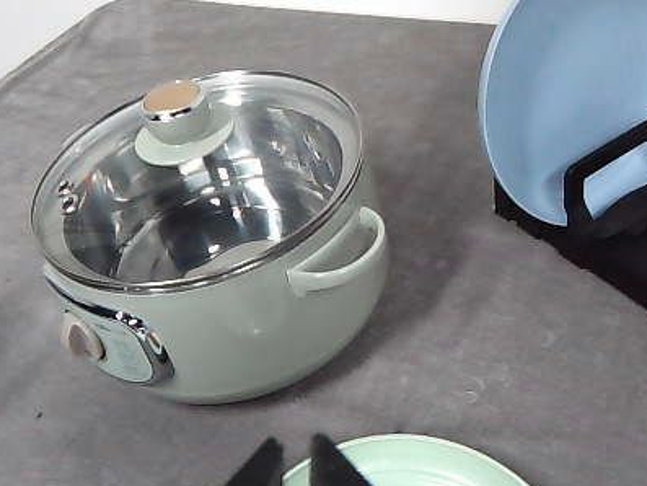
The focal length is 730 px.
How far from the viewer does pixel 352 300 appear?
0.49 metres

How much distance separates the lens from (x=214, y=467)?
495 millimetres

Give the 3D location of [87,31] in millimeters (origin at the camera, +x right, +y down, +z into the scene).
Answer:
(-340, -303, 1070)

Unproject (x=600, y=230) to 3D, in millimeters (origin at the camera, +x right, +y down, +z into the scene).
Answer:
(208, -9, 566)

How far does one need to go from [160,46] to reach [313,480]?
96.5 centimetres

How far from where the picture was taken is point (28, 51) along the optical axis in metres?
1.37

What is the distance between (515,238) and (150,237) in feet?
0.97

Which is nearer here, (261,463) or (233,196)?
(261,463)

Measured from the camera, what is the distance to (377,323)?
0.56 meters

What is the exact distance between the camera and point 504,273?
0.58 m

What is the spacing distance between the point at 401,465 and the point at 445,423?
0.166 ft

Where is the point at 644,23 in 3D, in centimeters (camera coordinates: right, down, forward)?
(24.3, -16.5, 58.2)

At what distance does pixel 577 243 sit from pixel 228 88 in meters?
0.29

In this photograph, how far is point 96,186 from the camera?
0.55 m

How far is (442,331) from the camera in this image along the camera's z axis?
548 mm

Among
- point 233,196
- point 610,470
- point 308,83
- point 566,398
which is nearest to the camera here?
point 610,470

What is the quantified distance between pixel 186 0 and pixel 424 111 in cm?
48.8

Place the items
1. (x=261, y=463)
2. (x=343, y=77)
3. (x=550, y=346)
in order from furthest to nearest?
(x=343, y=77)
(x=550, y=346)
(x=261, y=463)

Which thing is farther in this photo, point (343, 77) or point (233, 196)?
point (343, 77)

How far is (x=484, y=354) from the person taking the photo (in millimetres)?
526

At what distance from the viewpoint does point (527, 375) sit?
0.51 m

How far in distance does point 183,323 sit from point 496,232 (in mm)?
289

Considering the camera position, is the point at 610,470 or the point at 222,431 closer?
the point at 610,470
